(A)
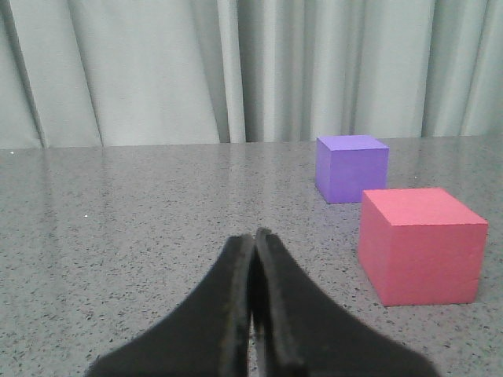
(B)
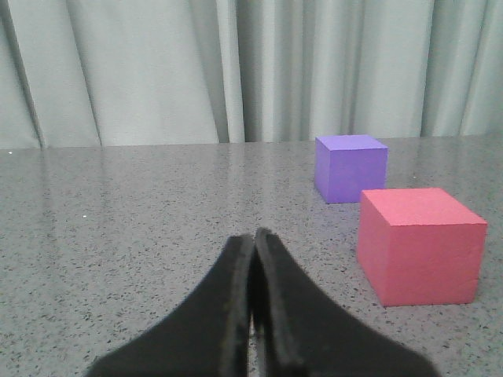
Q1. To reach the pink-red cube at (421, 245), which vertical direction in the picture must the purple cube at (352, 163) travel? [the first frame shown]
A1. down

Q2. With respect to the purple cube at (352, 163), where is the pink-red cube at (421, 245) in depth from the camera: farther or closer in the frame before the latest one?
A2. closer

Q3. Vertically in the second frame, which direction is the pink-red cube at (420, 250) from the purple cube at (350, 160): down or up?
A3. down

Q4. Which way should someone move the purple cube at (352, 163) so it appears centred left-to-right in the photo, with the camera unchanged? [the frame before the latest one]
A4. left

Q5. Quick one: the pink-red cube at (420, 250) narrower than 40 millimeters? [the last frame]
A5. no

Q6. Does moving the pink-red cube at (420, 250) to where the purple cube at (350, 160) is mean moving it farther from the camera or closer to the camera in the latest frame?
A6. farther

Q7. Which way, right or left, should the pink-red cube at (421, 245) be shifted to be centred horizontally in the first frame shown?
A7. left

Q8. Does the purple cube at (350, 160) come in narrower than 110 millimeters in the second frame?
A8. yes

